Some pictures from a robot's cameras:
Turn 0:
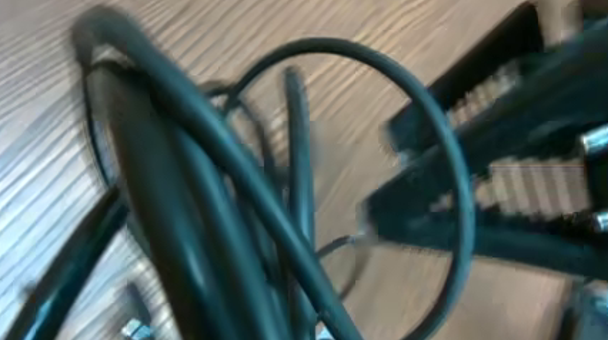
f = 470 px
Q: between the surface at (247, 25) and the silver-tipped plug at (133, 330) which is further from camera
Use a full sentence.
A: In terms of distance to the camera, between the surface at (247, 25) and the silver-tipped plug at (133, 330) the larger belongs to the surface at (247, 25).
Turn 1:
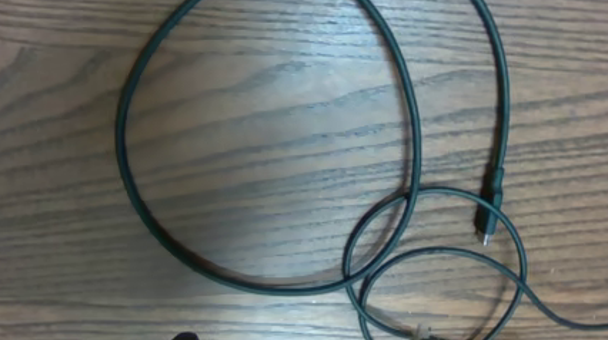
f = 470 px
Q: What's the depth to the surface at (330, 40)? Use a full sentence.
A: Measured from the camera, the surface at (330, 40) is 0.21 m away.
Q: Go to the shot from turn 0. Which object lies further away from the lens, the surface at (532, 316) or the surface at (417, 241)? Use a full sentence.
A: Between the surface at (532, 316) and the surface at (417, 241), the more distant from the lens is the surface at (532, 316).
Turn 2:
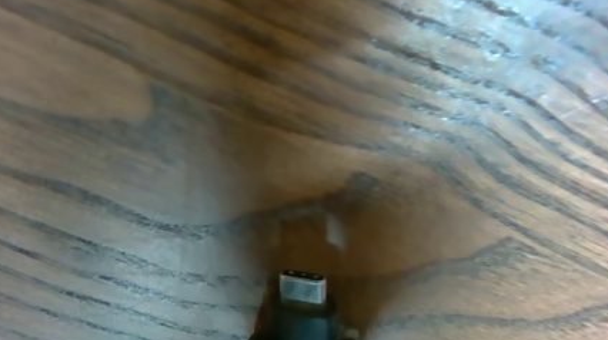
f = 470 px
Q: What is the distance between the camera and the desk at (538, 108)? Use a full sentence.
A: Looking through the camera, the desk at (538, 108) is about 0.07 m away.
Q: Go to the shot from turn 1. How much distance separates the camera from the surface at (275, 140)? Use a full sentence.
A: Along the camera's viewing axis, the surface at (275, 140) is 0.22 m out.
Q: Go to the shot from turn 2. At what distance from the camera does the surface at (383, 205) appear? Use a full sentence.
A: As far as I can tell, the surface at (383, 205) is 0.08 m from the camera.
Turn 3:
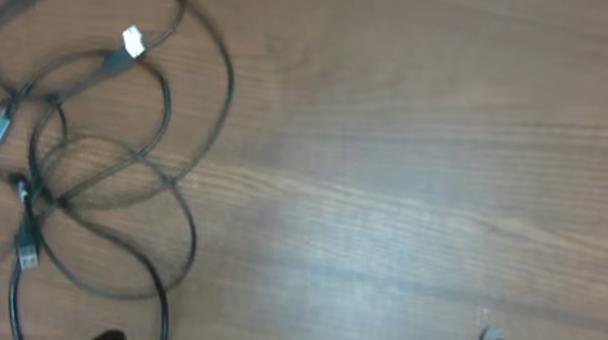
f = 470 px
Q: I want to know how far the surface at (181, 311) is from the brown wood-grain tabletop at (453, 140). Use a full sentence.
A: The segment joining the surface at (181, 311) and the brown wood-grain tabletop at (453, 140) has a length of 0.28 m.
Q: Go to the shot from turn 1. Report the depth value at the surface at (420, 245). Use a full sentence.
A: The distance between the camera and the surface at (420, 245) comes out to 0.24 m.
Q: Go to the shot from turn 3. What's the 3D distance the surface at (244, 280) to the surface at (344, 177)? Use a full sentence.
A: The estimated distance from the surface at (344, 177) to the surface at (244, 280) is 0.13 m.
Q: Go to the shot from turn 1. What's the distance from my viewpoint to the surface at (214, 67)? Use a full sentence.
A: The picture puts the surface at (214, 67) at a depth of 0.21 m.
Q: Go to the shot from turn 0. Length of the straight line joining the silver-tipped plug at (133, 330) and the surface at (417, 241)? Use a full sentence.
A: Taking depth into account, the silver-tipped plug at (133, 330) and the surface at (417, 241) are 0.23 m apart.
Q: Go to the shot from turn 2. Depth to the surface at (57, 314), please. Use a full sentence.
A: The surface at (57, 314) sits 0.09 m from the camera.
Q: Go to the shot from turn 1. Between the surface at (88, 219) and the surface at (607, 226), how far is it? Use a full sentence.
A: A string stretched from the surface at (607, 226) to the surface at (88, 219) would measure 0.27 m.
